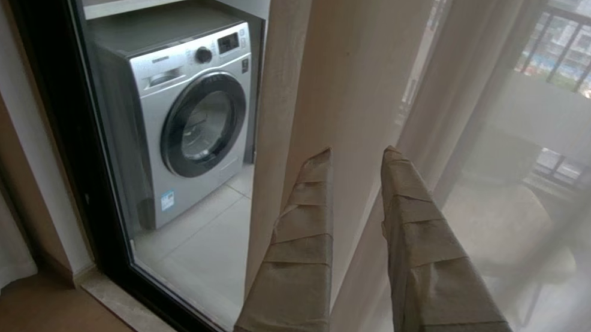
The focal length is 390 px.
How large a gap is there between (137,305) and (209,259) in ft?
1.124

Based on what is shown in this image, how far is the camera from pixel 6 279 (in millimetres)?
1483

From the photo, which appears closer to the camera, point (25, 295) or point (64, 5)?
point (64, 5)

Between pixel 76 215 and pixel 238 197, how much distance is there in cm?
82.1

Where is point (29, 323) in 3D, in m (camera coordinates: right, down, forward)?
(-0.934, 0.557, 1.398)

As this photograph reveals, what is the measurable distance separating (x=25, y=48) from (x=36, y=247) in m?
0.873

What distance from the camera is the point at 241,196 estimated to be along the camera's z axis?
6.792 feet

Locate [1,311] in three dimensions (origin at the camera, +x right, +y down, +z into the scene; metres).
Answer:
(-1.039, 0.519, 1.418)

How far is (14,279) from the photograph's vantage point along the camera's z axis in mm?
1513

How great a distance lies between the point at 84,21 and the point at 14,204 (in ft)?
2.703

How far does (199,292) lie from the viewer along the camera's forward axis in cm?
160.2

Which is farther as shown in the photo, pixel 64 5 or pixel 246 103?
pixel 246 103

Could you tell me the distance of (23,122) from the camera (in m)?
1.100

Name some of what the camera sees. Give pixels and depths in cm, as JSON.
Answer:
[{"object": "wooden floor", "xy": [30, 331], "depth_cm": 137.6}]

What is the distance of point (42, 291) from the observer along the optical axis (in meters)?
1.502

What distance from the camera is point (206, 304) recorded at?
1560mm

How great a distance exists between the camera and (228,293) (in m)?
1.614
